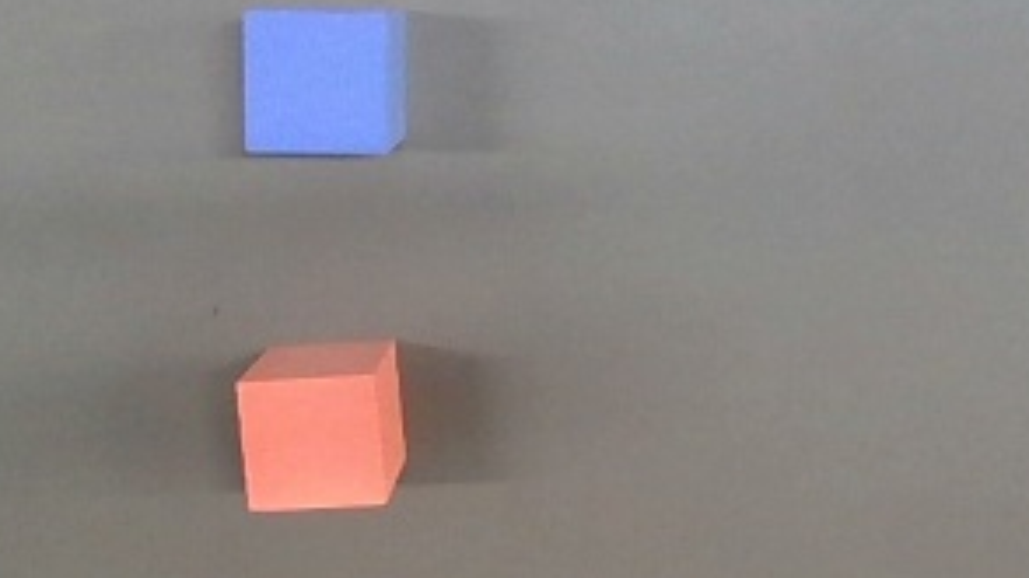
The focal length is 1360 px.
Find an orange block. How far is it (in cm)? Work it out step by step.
Pixel: (316, 408)
Endpoints: (317, 344), (325, 505)
Size in pixels = sqrt((325 - 317)**2 + (505 - 344)**2) = 161 px
True size ~ 7.3 cm
Distance from the camera = focal length * true size / size in pixels = 1360 * 7.3 / 161 = 61.7 cm
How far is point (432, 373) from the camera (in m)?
0.653
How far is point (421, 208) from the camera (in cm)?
63.9
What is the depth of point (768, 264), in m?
0.640
